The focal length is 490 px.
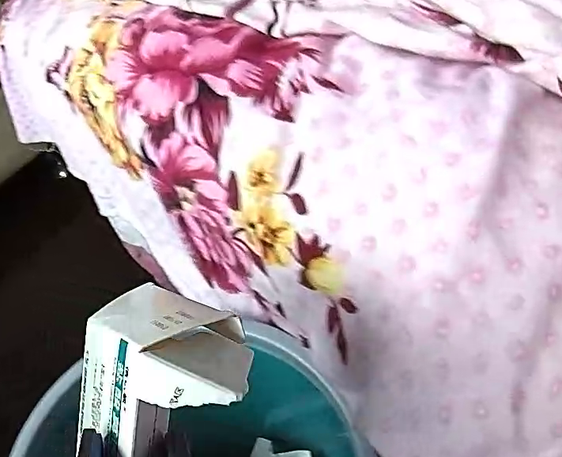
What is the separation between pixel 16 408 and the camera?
0.816 m

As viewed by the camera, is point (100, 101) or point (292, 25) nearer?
point (292, 25)

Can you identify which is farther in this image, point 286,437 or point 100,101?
point 286,437

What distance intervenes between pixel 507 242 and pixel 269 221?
10.7 cm

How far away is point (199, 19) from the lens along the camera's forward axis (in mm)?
297

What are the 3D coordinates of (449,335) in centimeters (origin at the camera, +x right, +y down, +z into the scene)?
(5.5, 3.1, 14.7)

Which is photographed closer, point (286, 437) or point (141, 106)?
point (141, 106)

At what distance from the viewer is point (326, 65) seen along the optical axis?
0.221 m

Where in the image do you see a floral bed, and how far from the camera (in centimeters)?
(497,194), 15.5 centimeters

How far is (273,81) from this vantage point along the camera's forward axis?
0.234 meters

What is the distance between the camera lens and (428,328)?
0.500 ft

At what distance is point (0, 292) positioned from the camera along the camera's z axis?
3.372ft

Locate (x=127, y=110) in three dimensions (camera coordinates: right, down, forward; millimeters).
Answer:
(-94, -78, 297)

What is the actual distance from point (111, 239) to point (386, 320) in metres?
0.997

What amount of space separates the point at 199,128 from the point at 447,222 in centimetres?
14.2

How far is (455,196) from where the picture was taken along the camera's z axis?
16.3 cm

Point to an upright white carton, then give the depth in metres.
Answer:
[133, 399], 0.100 metres

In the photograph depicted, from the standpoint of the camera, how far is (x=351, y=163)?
191 millimetres

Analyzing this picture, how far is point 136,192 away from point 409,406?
29.1cm

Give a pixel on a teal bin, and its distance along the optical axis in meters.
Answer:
[331, 415], 0.271 meters
